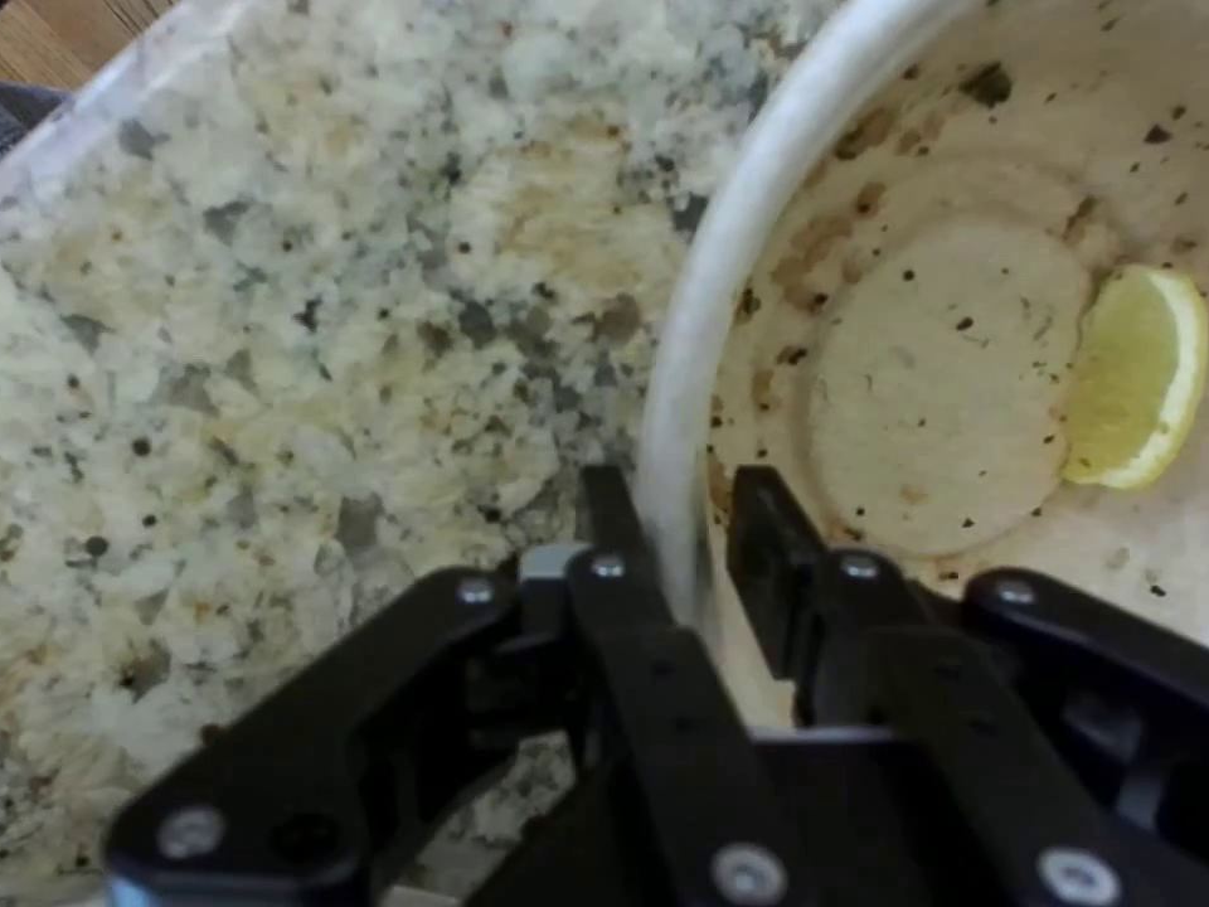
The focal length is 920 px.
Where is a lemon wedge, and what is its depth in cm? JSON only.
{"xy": [1140, 379], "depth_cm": 19.4}
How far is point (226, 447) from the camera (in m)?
0.18
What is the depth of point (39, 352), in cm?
17.1
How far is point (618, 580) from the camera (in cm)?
12.6
